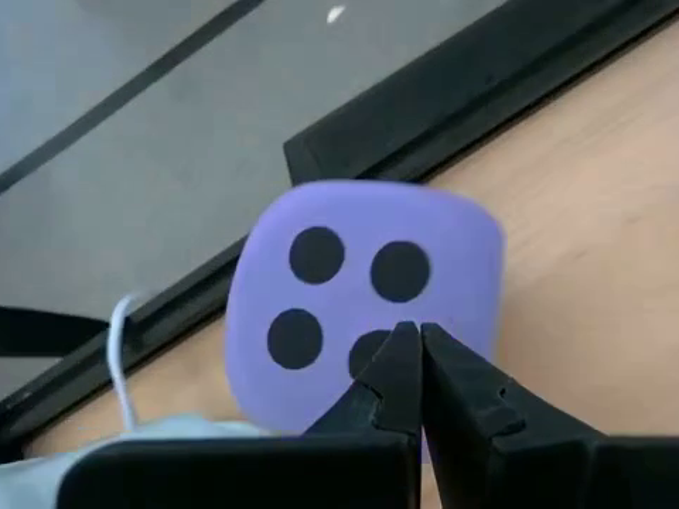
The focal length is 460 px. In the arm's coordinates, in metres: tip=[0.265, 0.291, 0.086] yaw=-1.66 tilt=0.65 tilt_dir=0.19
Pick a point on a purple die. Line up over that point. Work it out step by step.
Purple die: at (345, 284)
Where the gripper would land: (445, 361)
Offset right in the picture ≈ -0.023 m
Offset up in the picture ≈ 0.018 m
Picture right, in the arm's axes = (cos(yaw), sin(yaw)) = (cos(-1.66), sin(-1.66)) = (-0.089, -0.996)
Picture up, in the arm's axes = (-sin(yaw), cos(yaw)) = (0.996, -0.089)
Move = offset right · picture right + offset up · picture up = -0.023 · (-0.089, -0.996) + 0.018 · (0.996, -0.089) = (0.020, 0.021) m
New position = tip + move = (0.265, 0.291) + (0.020, 0.021) = (0.285, 0.312) m
Distance to move = √(0.020² + 0.021²) = 0.029 m
Lined up before the move (within 0.02 m)? 0.029 ≥ 0.02, so no
